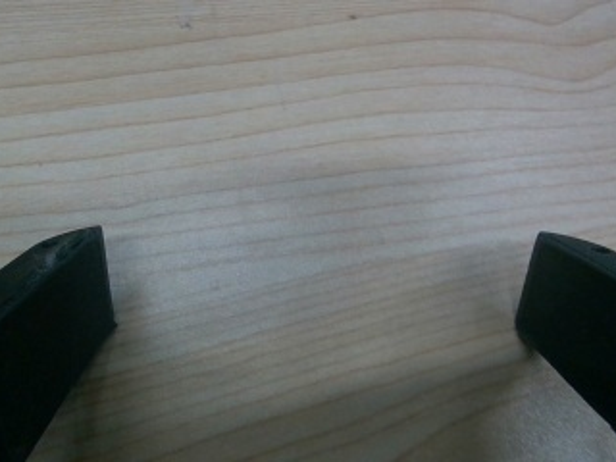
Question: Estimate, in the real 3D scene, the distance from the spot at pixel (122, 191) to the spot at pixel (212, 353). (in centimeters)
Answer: 5.0 cm

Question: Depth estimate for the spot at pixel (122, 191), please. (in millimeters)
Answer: 108 mm

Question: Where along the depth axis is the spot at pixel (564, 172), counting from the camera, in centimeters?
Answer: 12.0 cm

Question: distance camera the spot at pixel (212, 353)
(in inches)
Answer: 3.7 in

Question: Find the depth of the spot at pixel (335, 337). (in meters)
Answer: 0.096 m

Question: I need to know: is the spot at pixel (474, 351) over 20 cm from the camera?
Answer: no

